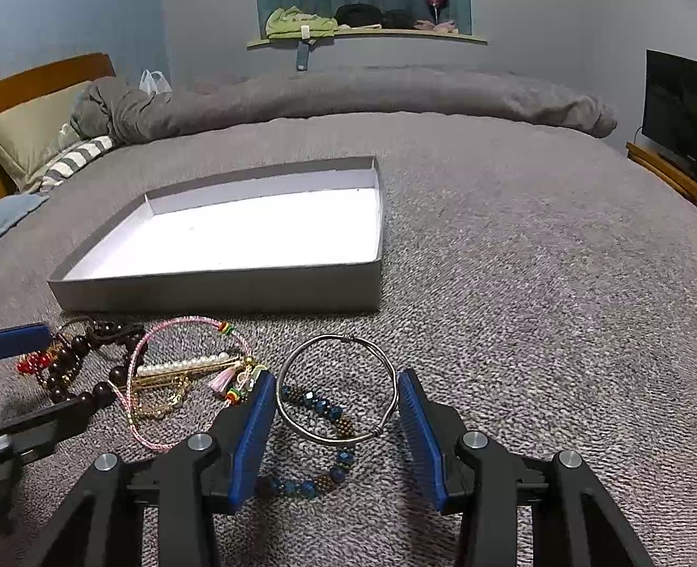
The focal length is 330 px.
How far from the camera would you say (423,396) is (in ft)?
0.322

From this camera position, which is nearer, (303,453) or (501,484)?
(501,484)

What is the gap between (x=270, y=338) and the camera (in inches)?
6.92

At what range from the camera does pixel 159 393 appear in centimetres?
15.1

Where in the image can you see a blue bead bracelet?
(328,477)

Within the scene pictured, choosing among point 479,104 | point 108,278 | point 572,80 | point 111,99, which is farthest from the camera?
point 572,80

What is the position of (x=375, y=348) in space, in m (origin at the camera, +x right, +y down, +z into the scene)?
(0.013, 0.032, 0.160)

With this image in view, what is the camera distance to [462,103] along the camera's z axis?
68.2cm

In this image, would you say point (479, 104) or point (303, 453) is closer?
point (303, 453)

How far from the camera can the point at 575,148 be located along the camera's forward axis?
50.0 cm

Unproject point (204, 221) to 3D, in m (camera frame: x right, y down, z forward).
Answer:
(-0.152, -0.067, 0.318)

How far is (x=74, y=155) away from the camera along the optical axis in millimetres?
756

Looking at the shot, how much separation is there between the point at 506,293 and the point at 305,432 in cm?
14.4

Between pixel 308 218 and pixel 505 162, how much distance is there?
305mm

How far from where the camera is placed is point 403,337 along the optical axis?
0.553 ft

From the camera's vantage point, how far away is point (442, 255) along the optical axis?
0.753 feet

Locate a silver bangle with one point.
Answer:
(335, 386)

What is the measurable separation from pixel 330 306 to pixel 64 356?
0.199 meters

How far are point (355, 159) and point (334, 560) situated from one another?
0.323 m
